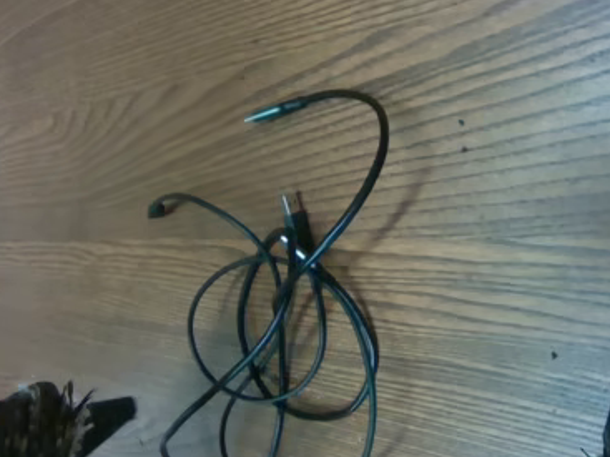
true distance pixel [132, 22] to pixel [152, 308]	235 millimeters
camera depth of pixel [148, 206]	456 millimeters
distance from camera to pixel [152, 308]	475 millimeters
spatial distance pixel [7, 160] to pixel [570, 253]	569 millimeters
